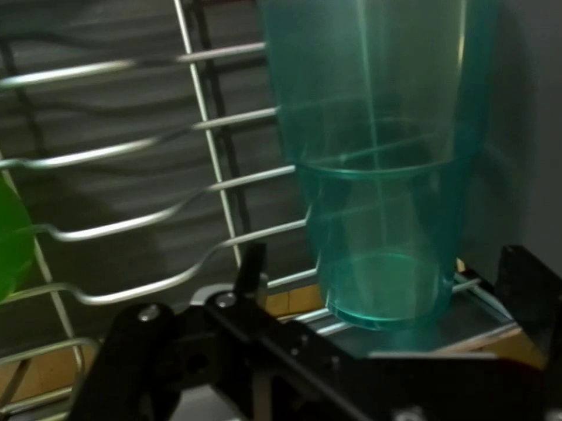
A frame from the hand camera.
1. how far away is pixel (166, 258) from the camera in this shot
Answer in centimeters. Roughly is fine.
~24 centimetres
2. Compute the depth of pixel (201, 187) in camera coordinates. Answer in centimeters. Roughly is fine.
~23 centimetres
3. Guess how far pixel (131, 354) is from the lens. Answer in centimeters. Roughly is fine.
~9 centimetres
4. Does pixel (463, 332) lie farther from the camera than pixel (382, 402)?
yes
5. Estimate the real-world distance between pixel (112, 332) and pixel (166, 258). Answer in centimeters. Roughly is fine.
~14 centimetres
